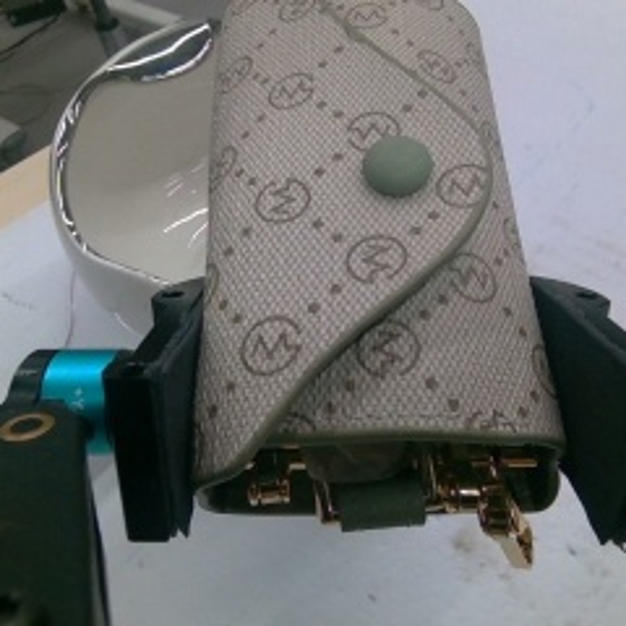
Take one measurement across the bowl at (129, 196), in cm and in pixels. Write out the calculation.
True span: about 9.7 cm
Opposite edges: (122, 311), (136, 41)
Apparent span = sqrt((136 - 122)^2 + (311 - 41)^2) = 270 px
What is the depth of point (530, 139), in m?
0.334
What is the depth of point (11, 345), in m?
0.273
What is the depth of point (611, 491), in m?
0.080
